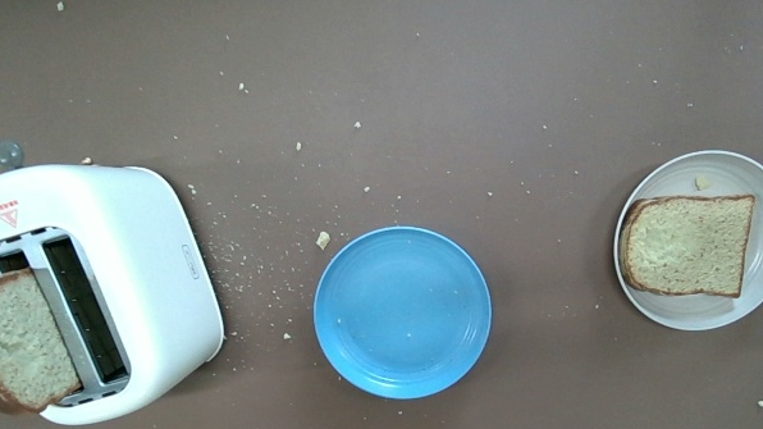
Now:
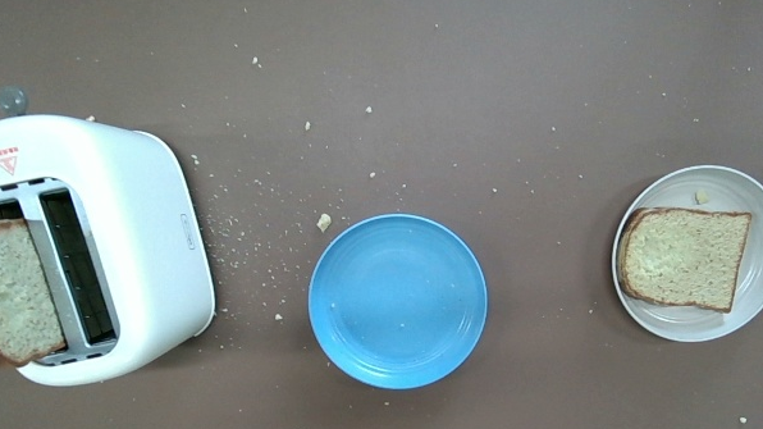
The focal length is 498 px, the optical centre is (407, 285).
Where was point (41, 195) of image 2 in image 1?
[44, 243]
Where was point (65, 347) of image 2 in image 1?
[81, 387]
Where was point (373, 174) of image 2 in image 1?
[367, 188]
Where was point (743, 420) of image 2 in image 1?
[761, 404]
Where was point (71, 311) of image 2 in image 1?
[83, 353]
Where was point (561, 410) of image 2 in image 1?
[575, 407]
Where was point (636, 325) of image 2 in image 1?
[644, 318]
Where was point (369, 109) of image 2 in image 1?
[358, 124]
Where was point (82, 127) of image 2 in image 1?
[77, 173]
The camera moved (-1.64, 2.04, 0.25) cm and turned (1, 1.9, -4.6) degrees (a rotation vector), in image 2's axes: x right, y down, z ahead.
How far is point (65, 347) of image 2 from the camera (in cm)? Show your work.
Same point in image 1: (81, 387)
Lens distortion: small
Without the rotation = (81, 387) rotated by (-1, -1.9, 4.6) degrees = (48, 371)
Parallax in y = 371 - 347 = 24 px
Pixels from centre = 371 - 285 = 86 px
Depth = (focal length * move down - pixels from centre * move ahead) / parallax = (498 * 2.04 - 86 * 0.25) / 24 = (1015.92 - 21.5) / 24 = 994.42 / 24 = 41.4 cm
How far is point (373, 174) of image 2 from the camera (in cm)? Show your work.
Same point in image 1: (367, 188)
Lens distortion: small
Without the rotation = (367, 188) rotated by (-1, -1.9, 4.6) degrees = (358, 193)
Parallax in y = 193 - 174 = 19 px
Pixels from centre = 193 - 285 = -92 px
Depth = (focal length * move down - pixels from centre * move ahead) / parallax = (498 * 2.04 - (-92) * 0.25) / 19 = (1015.92 - (-23)) / 19 = 1038.92 / 19 = 54.7 cm
